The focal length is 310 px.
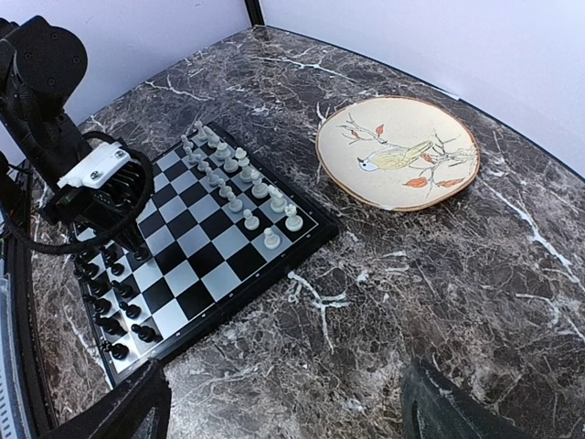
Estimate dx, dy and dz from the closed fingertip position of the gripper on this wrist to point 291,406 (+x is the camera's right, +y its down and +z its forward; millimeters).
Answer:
(6, 105, 140)

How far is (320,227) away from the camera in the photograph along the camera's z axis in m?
0.314

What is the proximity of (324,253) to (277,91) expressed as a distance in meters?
0.330

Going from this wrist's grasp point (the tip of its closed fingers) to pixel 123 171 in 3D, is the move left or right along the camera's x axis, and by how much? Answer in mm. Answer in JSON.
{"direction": "left", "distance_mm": 115}

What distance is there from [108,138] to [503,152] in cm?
45.5

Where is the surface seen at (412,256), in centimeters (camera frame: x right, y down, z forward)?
(12.8, 3.6, 29.2)

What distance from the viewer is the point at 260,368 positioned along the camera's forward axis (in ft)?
0.848

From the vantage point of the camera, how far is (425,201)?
299 millimetres

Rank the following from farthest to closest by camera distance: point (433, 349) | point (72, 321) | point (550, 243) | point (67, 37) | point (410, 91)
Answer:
point (410, 91), point (72, 321), point (550, 243), point (433, 349), point (67, 37)

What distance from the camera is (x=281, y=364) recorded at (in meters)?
0.257

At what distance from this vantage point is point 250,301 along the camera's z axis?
295mm

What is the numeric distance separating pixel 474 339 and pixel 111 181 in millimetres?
324

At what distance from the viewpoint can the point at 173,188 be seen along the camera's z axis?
39.2 centimetres

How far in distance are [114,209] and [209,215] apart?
0.497ft

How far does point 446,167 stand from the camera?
33.3 centimetres

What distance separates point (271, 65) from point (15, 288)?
2.049 feet

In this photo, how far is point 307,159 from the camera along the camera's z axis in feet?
1.304

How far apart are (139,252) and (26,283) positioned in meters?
0.253

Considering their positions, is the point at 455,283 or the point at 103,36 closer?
the point at 455,283

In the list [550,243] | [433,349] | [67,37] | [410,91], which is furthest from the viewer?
[410,91]

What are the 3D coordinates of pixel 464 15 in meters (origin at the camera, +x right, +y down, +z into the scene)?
(0.263, -0.298, 0.336)

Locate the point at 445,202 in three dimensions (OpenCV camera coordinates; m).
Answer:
(0.181, -0.020, 0.319)

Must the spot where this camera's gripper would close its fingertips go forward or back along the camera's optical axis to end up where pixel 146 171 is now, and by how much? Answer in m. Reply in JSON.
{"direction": "forward", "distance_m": 0.112}

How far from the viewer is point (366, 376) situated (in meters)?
0.237

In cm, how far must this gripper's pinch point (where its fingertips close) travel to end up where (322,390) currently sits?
17.4

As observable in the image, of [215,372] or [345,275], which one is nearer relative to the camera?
[215,372]

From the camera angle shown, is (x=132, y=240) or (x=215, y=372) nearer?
(x=215, y=372)
